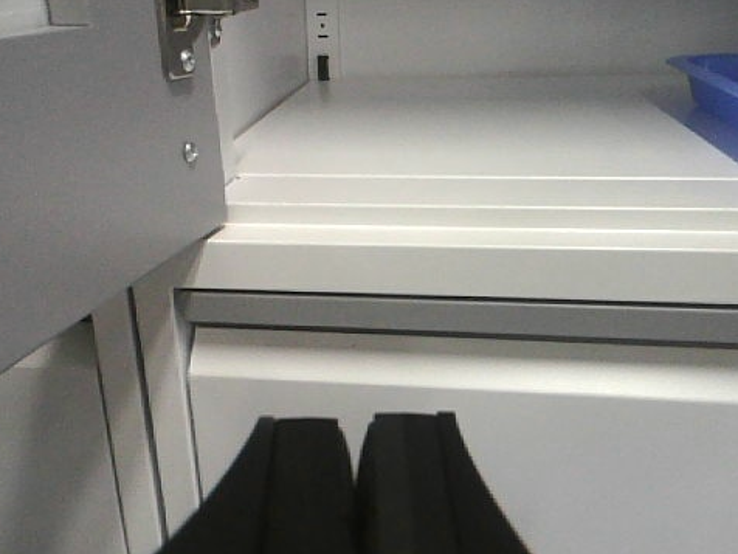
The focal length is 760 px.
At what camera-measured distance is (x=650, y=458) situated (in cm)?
34.3

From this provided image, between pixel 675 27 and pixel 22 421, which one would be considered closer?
pixel 22 421

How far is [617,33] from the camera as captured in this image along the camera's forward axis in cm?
69.4

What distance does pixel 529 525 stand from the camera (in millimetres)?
366

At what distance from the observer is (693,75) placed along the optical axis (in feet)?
1.65

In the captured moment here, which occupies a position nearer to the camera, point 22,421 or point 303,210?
point 303,210

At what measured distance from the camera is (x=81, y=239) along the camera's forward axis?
9.49 inches

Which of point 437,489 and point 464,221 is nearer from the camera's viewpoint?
point 437,489

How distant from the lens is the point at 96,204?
0.25m

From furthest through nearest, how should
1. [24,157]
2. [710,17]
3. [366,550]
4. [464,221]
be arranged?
[710,17], [464,221], [24,157], [366,550]

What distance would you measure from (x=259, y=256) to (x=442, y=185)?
10.8cm

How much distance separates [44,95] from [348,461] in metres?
0.17

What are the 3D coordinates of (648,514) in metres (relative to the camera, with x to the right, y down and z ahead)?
(0.127, 0.108, 0.353)

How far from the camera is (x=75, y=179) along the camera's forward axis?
0.777 feet

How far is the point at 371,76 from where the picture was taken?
0.73 meters

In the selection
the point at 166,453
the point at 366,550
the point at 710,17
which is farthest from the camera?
the point at 710,17

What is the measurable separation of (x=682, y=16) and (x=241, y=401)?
546 millimetres

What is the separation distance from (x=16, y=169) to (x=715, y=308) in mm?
269

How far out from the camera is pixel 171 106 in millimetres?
296

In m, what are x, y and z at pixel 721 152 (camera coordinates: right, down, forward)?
(0.194, -0.069, 0.428)

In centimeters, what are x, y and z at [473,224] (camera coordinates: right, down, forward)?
(4.7, -2.4, 34.1)

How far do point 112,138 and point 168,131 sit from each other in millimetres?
41

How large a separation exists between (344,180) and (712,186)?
179 millimetres
